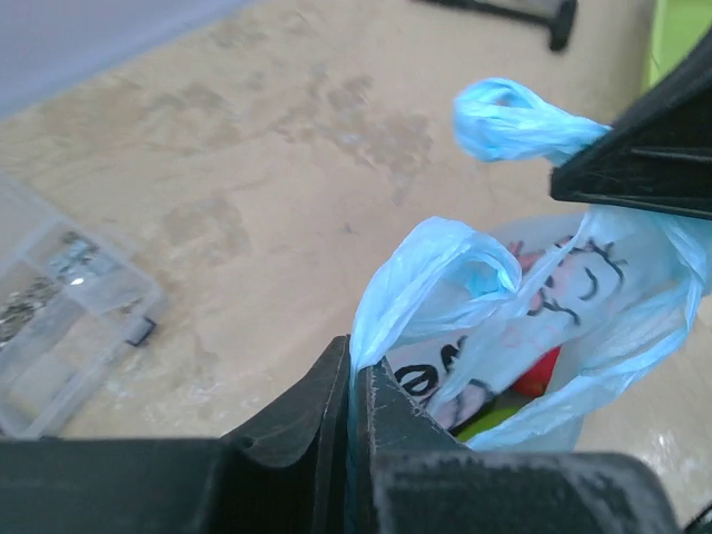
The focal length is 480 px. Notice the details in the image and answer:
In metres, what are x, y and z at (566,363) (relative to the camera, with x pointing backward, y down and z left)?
(-0.211, 0.044, -0.096)

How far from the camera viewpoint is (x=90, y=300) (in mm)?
417

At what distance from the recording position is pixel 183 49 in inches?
22.61

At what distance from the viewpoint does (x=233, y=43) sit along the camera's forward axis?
0.574m

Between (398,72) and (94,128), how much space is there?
0.342 m

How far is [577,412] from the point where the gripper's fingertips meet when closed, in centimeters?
11.3

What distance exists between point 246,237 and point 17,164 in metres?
0.267

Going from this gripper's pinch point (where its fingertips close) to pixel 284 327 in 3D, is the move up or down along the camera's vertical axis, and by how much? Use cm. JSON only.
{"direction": "down", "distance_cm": 2.9}

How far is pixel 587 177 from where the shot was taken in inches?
7.95

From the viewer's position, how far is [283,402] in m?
0.095

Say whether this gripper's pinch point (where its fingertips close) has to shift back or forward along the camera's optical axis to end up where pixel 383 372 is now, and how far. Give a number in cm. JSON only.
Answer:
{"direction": "back", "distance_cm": 3.6}

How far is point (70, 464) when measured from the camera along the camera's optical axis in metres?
0.033

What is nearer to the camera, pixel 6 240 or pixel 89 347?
pixel 89 347

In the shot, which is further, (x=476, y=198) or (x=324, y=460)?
(x=476, y=198)

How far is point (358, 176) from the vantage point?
1.616 ft

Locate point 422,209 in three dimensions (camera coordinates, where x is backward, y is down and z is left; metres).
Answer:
(-0.474, -0.057, -0.067)

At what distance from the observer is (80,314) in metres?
0.446

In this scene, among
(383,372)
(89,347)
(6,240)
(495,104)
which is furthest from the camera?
(6,240)

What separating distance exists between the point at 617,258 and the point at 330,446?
18.3cm

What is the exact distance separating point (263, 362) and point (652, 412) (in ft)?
1.108

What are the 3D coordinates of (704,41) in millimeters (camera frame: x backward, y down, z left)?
(-182, -90, -139)

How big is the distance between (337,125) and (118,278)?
0.870ft

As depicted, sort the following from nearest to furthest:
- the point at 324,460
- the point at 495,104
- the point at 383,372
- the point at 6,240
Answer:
1. the point at 324,460
2. the point at 383,372
3. the point at 495,104
4. the point at 6,240

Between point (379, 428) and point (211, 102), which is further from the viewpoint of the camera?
point (211, 102)

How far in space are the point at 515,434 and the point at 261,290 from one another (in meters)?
0.307

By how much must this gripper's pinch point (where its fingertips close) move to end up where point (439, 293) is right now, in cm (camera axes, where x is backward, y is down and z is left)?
(0.0, -1.7, -2.6)

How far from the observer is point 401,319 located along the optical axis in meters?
0.128
